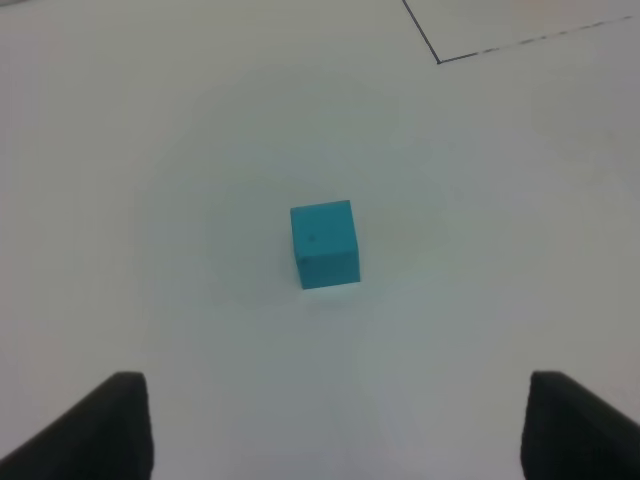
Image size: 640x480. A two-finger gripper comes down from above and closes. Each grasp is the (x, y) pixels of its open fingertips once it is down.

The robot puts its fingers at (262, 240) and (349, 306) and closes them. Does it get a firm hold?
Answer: No

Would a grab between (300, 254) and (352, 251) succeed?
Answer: No

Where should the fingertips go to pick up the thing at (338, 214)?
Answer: [[280, 257], [373, 248]]

